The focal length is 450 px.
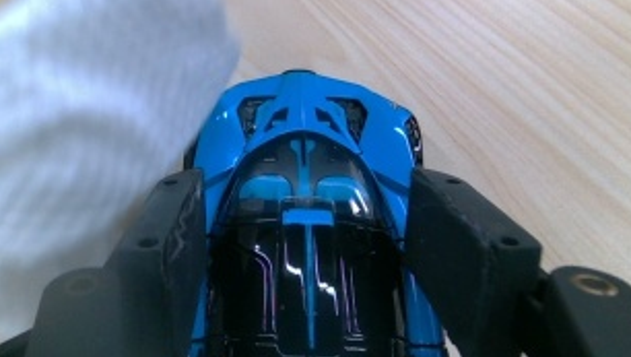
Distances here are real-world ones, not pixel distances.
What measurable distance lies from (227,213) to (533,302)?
0.192 ft

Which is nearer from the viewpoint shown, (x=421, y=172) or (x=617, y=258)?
(x=421, y=172)

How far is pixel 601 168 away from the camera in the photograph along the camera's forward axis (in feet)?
0.52

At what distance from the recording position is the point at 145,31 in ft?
0.32

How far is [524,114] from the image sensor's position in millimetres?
167

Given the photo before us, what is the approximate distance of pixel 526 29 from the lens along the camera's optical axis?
0.19 meters

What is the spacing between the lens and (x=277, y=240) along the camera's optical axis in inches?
3.38

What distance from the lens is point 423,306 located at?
90 mm

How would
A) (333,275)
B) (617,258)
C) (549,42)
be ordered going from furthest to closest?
(549,42) → (617,258) → (333,275)

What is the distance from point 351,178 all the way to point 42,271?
70 mm

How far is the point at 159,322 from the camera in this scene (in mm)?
65

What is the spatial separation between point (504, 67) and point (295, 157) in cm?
11.0

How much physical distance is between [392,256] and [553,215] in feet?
0.26

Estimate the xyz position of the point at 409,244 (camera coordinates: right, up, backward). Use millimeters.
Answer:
(19, -13, -94)

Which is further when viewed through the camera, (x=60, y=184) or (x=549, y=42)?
(x=549, y=42)

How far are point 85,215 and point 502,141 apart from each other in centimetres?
13.3

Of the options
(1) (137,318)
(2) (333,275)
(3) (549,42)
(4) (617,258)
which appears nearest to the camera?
(1) (137,318)

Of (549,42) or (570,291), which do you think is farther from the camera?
(549,42)

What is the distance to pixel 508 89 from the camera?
172 millimetres

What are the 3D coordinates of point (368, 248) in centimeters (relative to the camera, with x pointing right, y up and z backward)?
(1.0, -1.4, -8.9)

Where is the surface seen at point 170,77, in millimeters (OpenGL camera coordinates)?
(-36, 25, -107)

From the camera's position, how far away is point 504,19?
0.626ft

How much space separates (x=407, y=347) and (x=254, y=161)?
5.2cm
